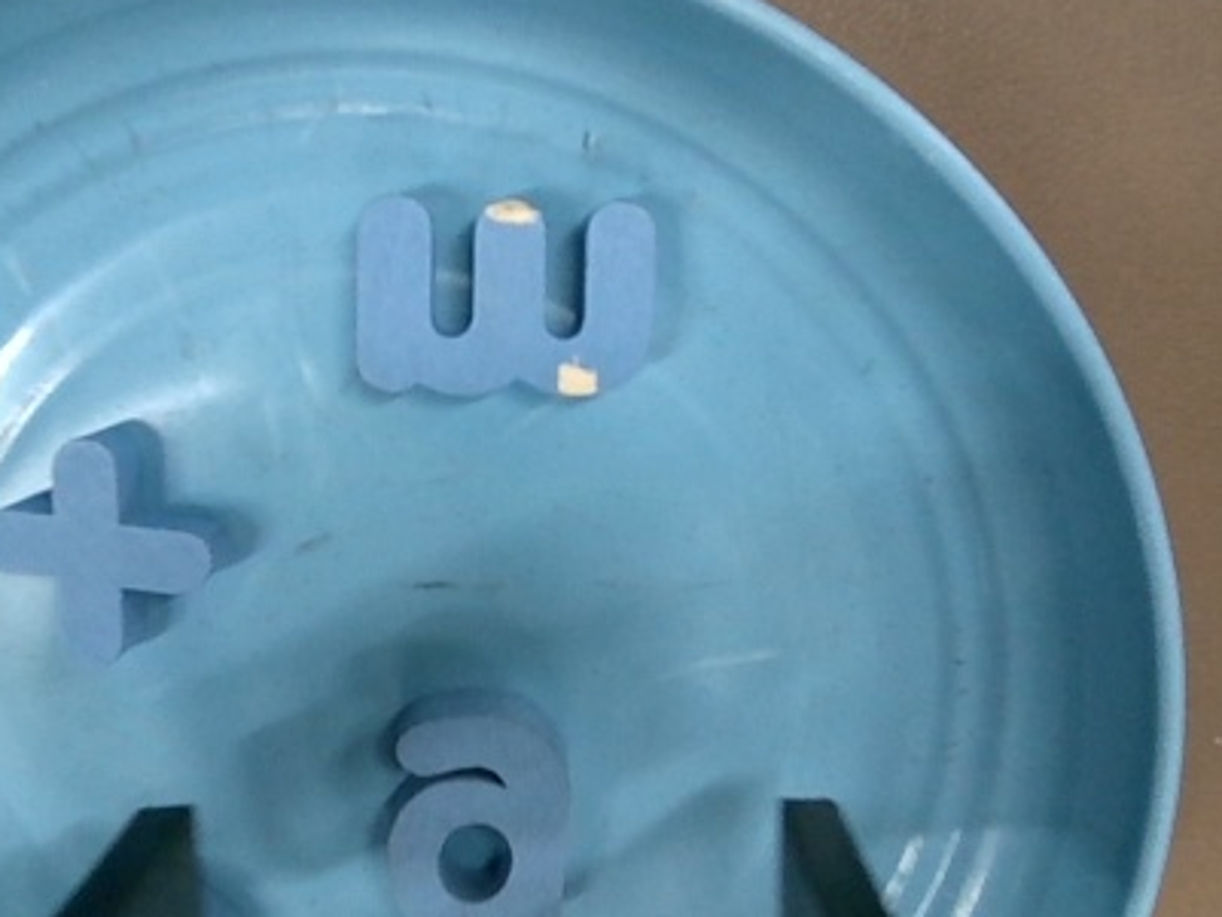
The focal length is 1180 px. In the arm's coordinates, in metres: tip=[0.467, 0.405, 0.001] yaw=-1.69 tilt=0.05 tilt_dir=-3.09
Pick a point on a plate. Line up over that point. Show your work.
Plate: at (1013, 440)
Where the gripper would land: (486, 839)
Error right in the image ~ 0.067 m
Error up in the image ~ 0.057 m
Image right, in the arm's axes = (cos(yaw), sin(yaw)) = (cos(-1.69), sin(-1.69)) = (-0.119, -0.993)
Image up, in the arm's axes = (-sin(yaw), cos(yaw)) = (0.993, -0.119)
Move = error right * image right + error up * image up = 0.067 * (-0.119, -0.993) + 0.057 * (0.993, -0.119) = (0.049, -0.073) m
New position = tip + move = (0.467, 0.405) + (0.049, -0.073) = (0.516, 0.332) m
Distance to move = sqrt(0.049**2 + (-0.073)**2) = 0.088 m
Lined up before moving (within 0.02 m)? 0.088 >= 0.02, so no
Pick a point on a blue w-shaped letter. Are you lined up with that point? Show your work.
Blue w-shaped letter: at (504, 303)
Where the gripper would land: (486, 839)
Error right in the image ~ 0.004 m
Error up in the image ~ 0.075 m
Image right, in the arm's axes = (cos(yaw), sin(yaw)) = (cos(-1.69), sin(-1.69)) = (-0.119, -0.993)
Image up, in the arm's axes = (-sin(yaw), cos(yaw)) = (0.993, -0.119)
Move = error right * image right + error up * image up = 0.004 * (-0.119, -0.993) + 0.075 * (0.993, -0.119) = (0.074, -0.013) m
New position = tip + move = (0.467, 0.405) + (0.074, -0.013) = (0.541, 0.392) m
Distance to move = sqrt(0.074**2 + (-0.013)**2) = 0.075 m
Lined up (within 0.02 m)? 0.075 >= 0.02, so no
